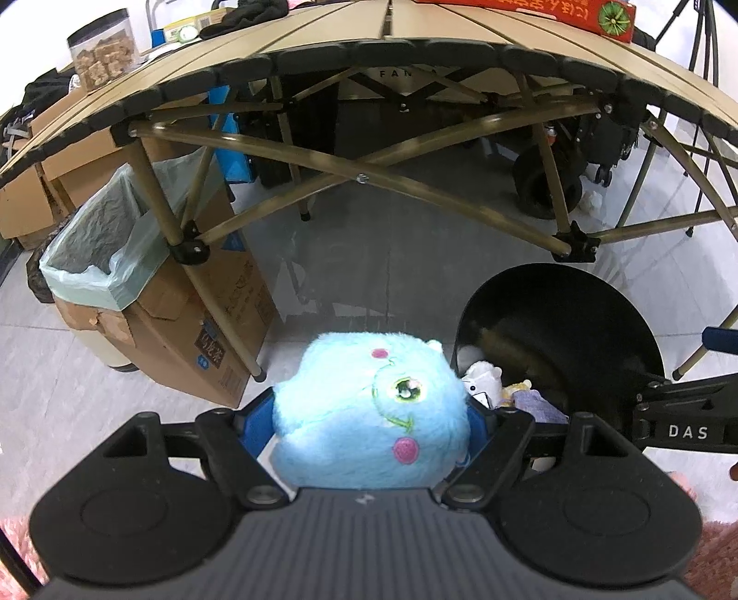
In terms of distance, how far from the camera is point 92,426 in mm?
513

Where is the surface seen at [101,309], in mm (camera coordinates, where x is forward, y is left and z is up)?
(296, 292, 0)

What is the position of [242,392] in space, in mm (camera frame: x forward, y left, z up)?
(547, 210, -140)

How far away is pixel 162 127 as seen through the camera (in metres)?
0.202

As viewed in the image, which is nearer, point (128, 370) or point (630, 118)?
point (630, 118)

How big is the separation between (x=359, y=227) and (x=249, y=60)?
66.8cm

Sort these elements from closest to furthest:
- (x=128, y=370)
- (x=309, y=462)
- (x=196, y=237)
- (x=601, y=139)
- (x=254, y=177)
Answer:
(x=309, y=462), (x=196, y=237), (x=128, y=370), (x=601, y=139), (x=254, y=177)

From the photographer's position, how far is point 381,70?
599 mm

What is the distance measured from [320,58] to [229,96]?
37.6cm

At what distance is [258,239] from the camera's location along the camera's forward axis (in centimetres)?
78.1

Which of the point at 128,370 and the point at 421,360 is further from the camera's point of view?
the point at 128,370

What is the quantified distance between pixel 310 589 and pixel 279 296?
66.1 cm

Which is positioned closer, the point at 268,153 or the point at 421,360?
the point at 421,360

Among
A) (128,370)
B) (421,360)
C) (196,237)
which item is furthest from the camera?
(128,370)

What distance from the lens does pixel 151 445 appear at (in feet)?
0.234

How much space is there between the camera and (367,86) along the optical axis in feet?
2.046

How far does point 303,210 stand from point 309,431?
749mm

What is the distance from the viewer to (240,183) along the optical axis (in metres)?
0.943

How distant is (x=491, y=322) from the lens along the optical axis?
376 millimetres

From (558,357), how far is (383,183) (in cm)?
32.1

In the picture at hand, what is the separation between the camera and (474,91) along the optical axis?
0.511m

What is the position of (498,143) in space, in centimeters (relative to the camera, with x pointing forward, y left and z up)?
(99.0, -43.6, 55.1)

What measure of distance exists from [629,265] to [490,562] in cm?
88.2
